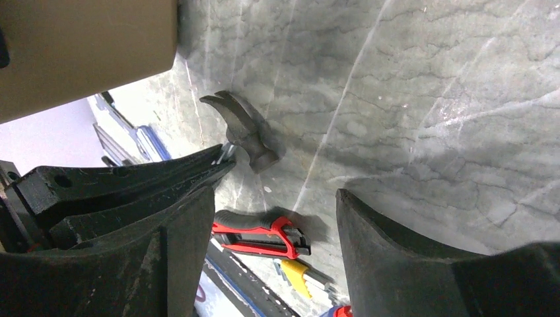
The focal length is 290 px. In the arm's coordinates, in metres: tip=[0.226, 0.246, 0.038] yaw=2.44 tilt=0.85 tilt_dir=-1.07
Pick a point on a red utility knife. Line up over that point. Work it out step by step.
Red utility knife: pixel (261, 234)
Where the gripper would land: (310, 171)
Gap right in the image ≈ -0.031 m
Gap up in the image ≈ -0.068 m
Image right, in the arm's axes = (cos(yaw), sin(yaw)) = (cos(2.44), sin(2.44)) = (-0.764, 0.645)
Image up, in the arm's axes = (-sin(yaw), cos(yaw)) = (-0.645, -0.764)
Move = gap right * image right + gap up * image up = -0.031 * (-0.764, 0.645) + (-0.068) * (-0.645, -0.764) = (0.068, 0.032) m
Goal = tip + move = (0.226, 0.246) + (0.068, 0.032) = (0.294, 0.278) m
Length of the move = sqrt(0.068^2 + 0.032^2) = 0.075 m
Lined up already (within 0.02 m)? 0.075 >= 0.02, so no
